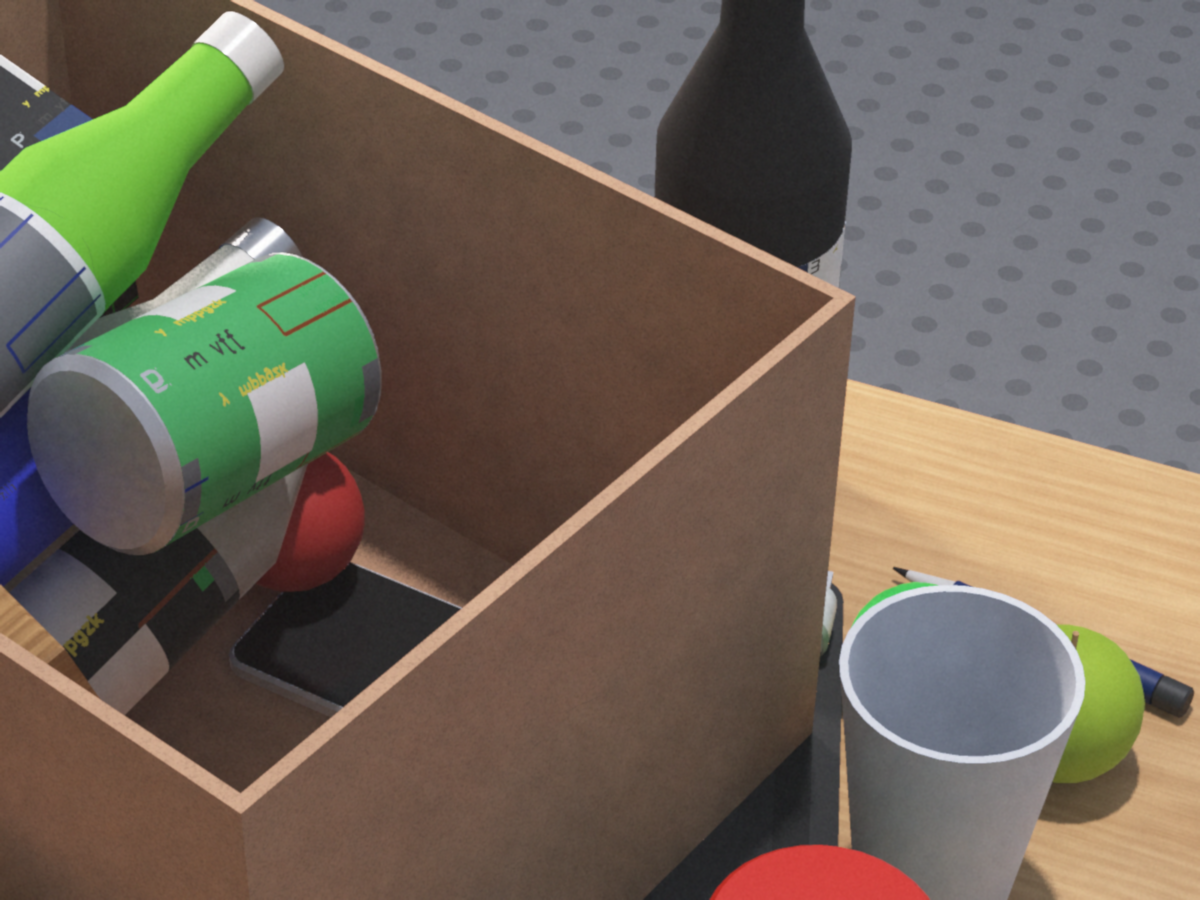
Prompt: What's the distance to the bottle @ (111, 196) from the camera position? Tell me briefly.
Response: The depth is 39 in.

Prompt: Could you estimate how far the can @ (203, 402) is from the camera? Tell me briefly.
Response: 37 in.

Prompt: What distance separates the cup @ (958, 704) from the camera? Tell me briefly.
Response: 41 in.

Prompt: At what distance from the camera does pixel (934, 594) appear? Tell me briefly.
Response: Roughly 40 in from the viewpoint.

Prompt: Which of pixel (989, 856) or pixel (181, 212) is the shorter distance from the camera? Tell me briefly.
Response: Should be pixel (989, 856).

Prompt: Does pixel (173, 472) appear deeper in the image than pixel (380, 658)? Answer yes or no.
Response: no

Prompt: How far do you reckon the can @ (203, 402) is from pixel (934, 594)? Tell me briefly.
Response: About 11 in apart.

